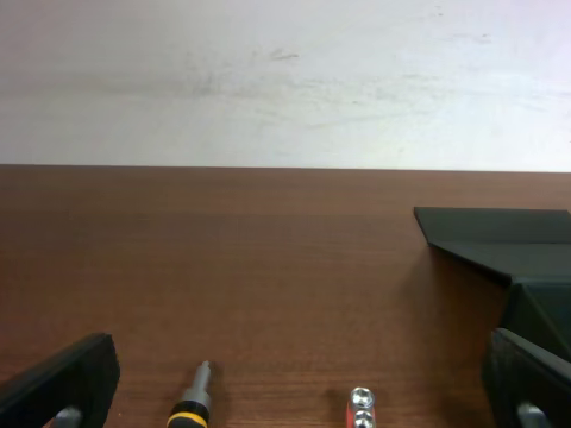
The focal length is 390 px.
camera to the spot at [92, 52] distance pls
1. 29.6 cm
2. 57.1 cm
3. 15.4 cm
2
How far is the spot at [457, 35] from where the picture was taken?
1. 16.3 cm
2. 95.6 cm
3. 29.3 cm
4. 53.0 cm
4
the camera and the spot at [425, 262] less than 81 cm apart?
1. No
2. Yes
2
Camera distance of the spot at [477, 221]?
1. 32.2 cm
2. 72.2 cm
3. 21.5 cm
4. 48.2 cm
4
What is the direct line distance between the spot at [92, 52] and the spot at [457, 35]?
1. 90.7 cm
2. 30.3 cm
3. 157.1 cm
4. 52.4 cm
4
